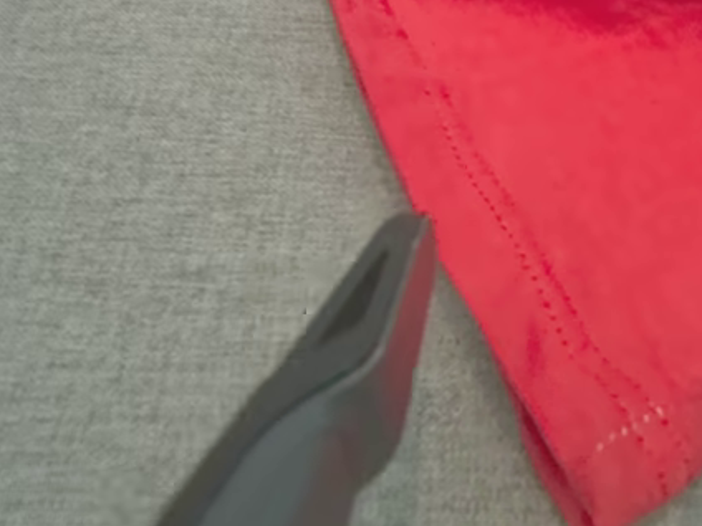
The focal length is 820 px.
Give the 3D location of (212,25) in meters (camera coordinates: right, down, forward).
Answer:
(-0.028, -0.050, 0.179)

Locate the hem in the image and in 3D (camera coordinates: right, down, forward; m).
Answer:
[605,439], at (0.036, 0.025, 0.113)

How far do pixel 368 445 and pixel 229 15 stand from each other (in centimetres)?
12.0

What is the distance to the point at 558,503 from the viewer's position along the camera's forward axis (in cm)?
11.6

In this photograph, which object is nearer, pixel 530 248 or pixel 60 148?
pixel 530 248

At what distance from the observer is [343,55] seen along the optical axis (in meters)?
0.172

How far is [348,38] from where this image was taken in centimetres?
16.8

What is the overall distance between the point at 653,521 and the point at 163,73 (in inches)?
4.86

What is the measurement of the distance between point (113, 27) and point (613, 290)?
11.7 centimetres

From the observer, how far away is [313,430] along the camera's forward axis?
0.080 meters

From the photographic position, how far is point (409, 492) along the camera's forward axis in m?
0.121

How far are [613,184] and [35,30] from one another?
0.396 ft

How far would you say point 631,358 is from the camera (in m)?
0.121

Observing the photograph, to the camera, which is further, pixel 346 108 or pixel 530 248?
pixel 346 108

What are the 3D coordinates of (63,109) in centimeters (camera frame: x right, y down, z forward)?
(-5.2, -2.9, 16.7)

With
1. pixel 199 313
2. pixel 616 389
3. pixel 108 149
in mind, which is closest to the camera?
pixel 616 389

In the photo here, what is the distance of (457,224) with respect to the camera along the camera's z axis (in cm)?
14.0

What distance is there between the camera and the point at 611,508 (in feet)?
0.361
